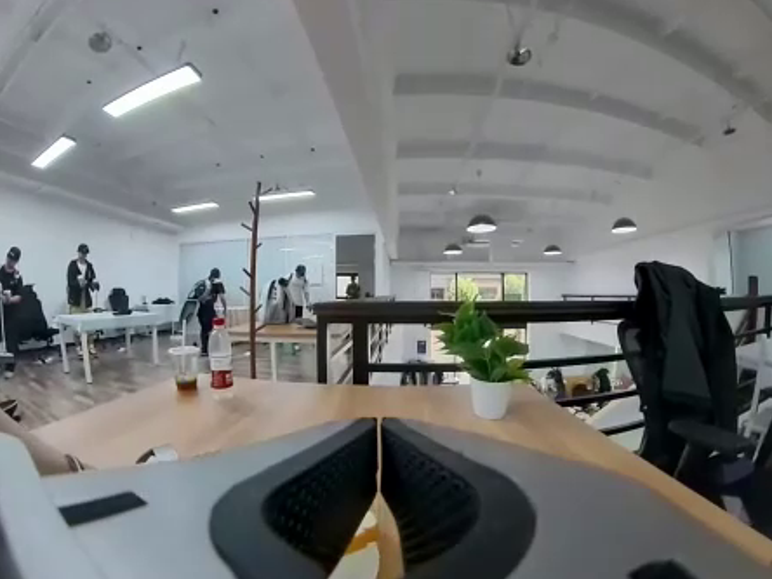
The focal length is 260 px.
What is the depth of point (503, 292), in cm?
711.1
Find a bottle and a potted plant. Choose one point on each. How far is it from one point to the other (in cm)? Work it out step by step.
Bottle: pixel (219, 341), depth ≈ 64.0 cm
Potted plant: pixel (473, 338), depth ≈ 60.7 cm
Gap in the image plane ≈ 65.5 cm
Depth gap = 64.0 − 60.7 = 3.3 cm
Straight-line distance = √(gap in the image plane² + depth gap²) = √(65.5² + 3.3²) = 65.6 cm
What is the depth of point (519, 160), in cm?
418.5
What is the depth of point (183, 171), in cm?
460.8
